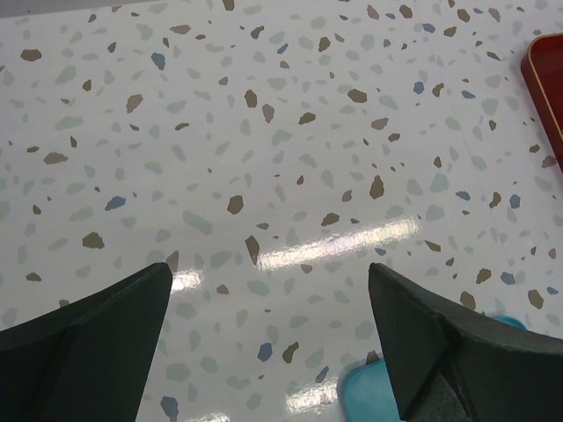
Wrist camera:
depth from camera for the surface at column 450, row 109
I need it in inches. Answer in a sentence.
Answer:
The z-distance from the camera to the surface at column 450, row 109 is 14.6 in.
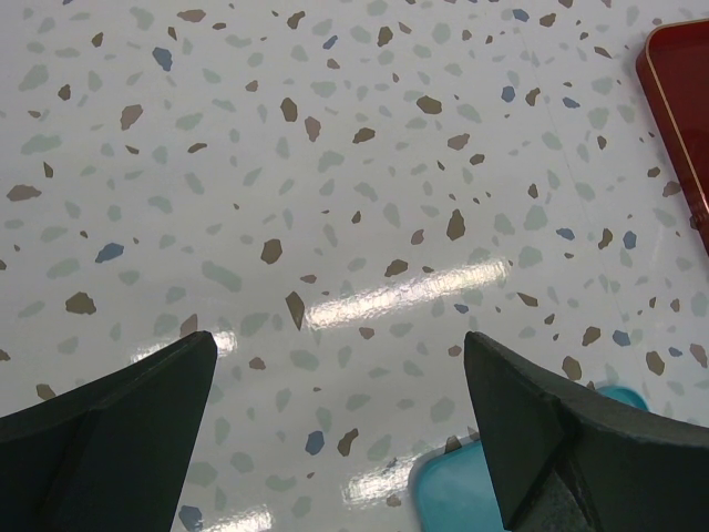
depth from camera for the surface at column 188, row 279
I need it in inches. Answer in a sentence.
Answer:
The z-distance from the camera to the surface at column 188, row 279 is 11.7 in.
